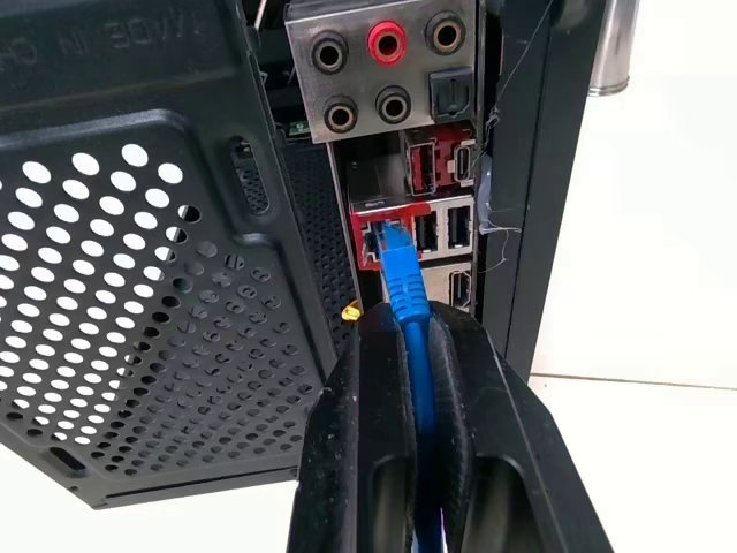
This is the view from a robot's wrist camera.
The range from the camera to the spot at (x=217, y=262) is 118mm.
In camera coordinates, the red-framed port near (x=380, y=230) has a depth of 119mm.
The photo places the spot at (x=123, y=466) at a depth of 180mm.
